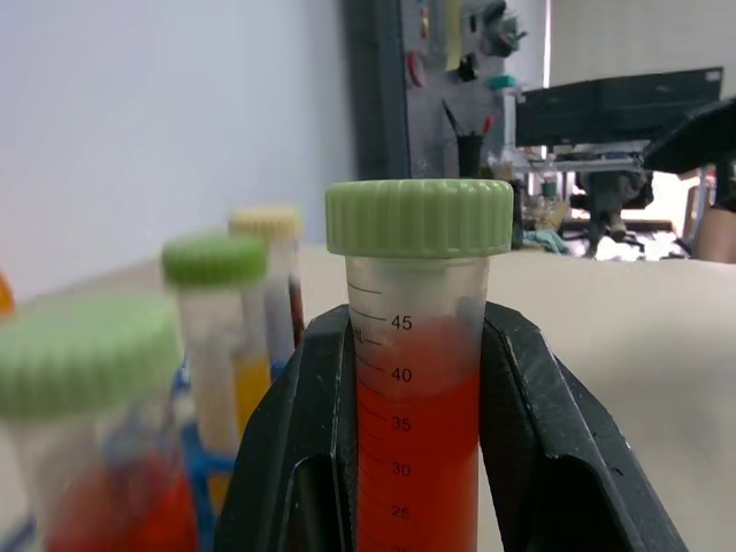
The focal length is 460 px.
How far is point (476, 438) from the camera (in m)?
0.086
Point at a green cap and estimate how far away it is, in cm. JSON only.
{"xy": [389, 219], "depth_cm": 7.1}
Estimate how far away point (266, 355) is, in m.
0.174
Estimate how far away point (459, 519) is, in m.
0.086
